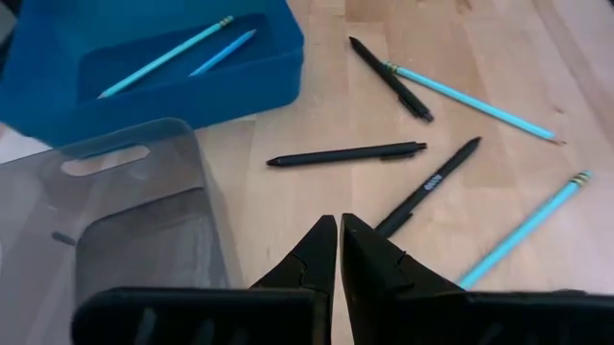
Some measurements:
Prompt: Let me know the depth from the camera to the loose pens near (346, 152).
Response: 281 millimetres

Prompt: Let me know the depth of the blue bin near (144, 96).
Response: 256 millimetres

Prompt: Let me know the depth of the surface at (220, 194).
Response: 271 millimetres

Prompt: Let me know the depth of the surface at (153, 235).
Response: 254 millimetres

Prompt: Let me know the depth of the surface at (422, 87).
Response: 325 millimetres

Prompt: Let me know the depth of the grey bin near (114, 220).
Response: 261 millimetres

